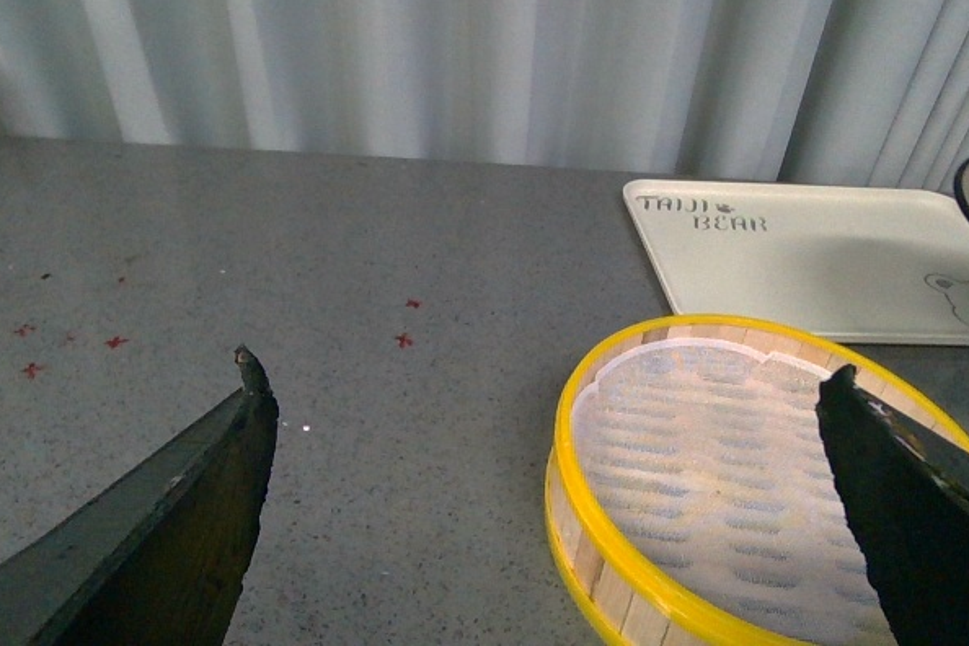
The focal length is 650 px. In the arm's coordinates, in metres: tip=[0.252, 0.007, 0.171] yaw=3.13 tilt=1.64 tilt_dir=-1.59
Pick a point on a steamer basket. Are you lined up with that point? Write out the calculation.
Steamer basket: pixel (627, 555)
Going straight down, the gripper lands: below the image
Error right in the image ~ 0.056 m
Error up in the image ~ 0.107 m
Image right, in the arm's axes = (cos(yaw), sin(yaw)) = (cos(3.13), sin(3.13)) = (-1.000, 0.012)
Image up, in the arm's axes = (-sin(yaw), cos(yaw)) = (-0.012, -1.000)
Move = error right * image right + error up * image up = 0.056 * (-1.000, 0.012) + 0.107 * (-0.012, -1.000) = (-0.057, -0.106) m
New position = tip + move = (0.252, 0.007) + (-0.057, -0.106) = (0.195, -0.099) m
Distance to move = sqrt((-0.057)**2 + (-0.106)**2) = 0.120 m
Lined up (within 0.02 m)? 0.120 >= 0.02, so no
